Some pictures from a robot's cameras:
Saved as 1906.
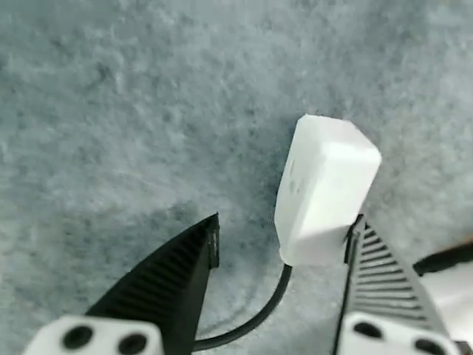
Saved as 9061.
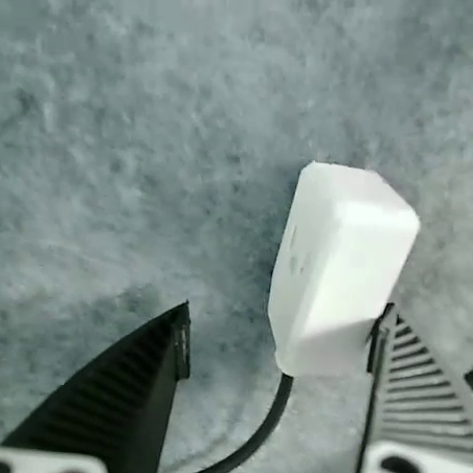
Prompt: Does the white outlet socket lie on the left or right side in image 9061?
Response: right

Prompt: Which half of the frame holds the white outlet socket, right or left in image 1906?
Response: right

